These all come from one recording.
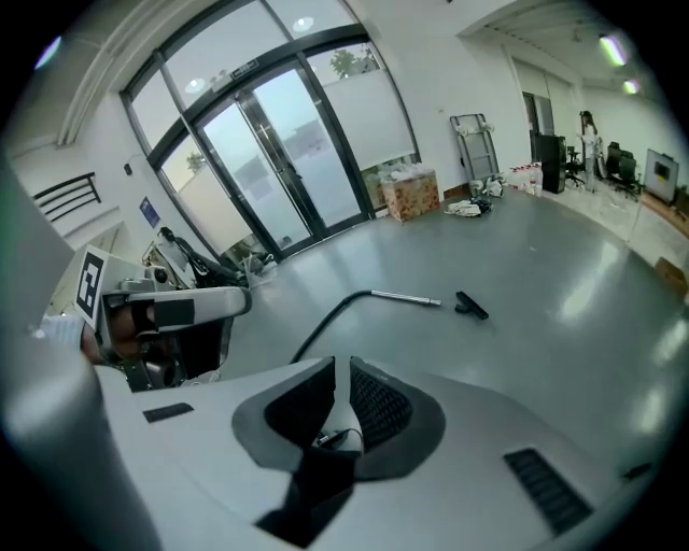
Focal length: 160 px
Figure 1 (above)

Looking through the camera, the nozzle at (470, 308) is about 77 cm away.
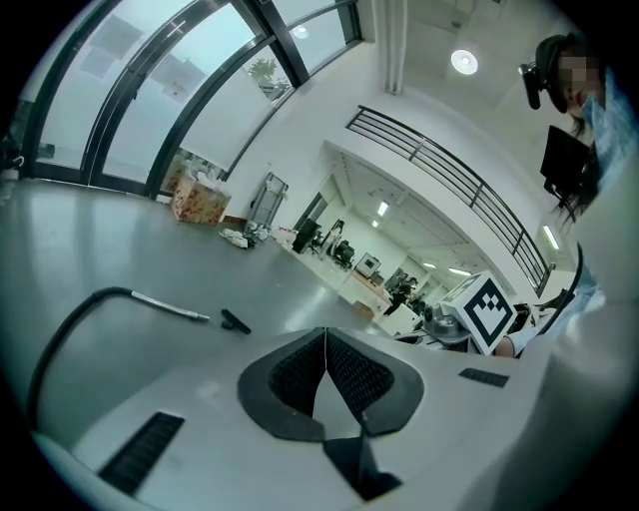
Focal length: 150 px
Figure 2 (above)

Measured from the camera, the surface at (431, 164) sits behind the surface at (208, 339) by 162 cm.
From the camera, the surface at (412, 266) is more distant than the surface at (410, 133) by 343 cm.
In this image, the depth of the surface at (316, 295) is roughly 206 cm.
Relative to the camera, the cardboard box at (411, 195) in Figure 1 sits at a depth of 172 cm.
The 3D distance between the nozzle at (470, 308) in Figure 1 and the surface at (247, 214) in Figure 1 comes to 261 cm.
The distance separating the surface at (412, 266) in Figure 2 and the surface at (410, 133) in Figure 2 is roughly 497 cm.
